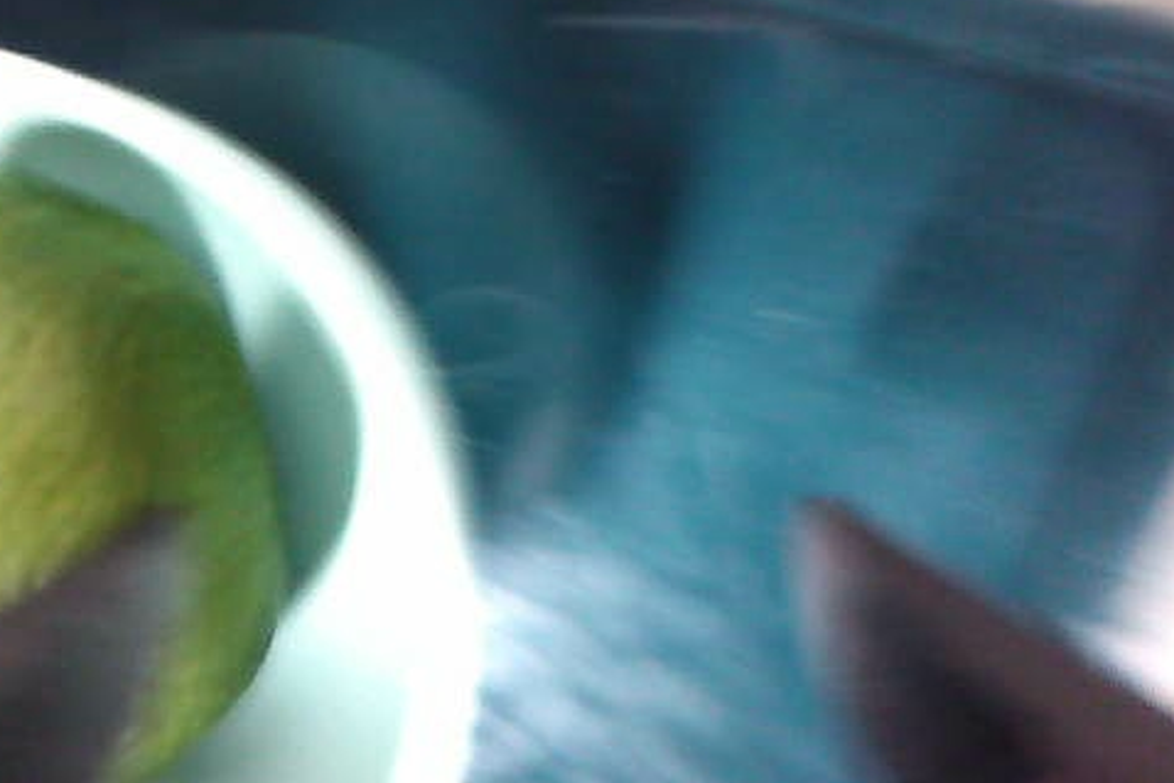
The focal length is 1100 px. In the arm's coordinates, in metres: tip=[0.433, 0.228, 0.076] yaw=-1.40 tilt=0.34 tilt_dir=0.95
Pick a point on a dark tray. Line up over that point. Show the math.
Dark tray: pixel (755, 219)
Where the gripper would land: (565, 437)
Gap right in the image: about 0.025 m
Gap up in the image: about 0.033 m
Image right, in the arm's axes = (cos(yaw), sin(yaw)) = (cos(-1.40), sin(-1.40)) = (0.170, -0.985)
Image up, in the arm's axes = (-sin(yaw), cos(yaw)) = (0.985, 0.170)
Move = gap right * image right + gap up * image up = 0.025 * (0.170, -0.985) + 0.033 * (0.985, 0.170) = (0.037, -0.019) m
New position = tip + move = (0.433, 0.228) + (0.037, -0.019) = (0.470, 0.209) m
Length of the move = sqrt(0.037^2 + (-0.019)^2) = 0.042 m
Lined up before moving (within 0.02 m)? 0.042 >= 0.02, so no
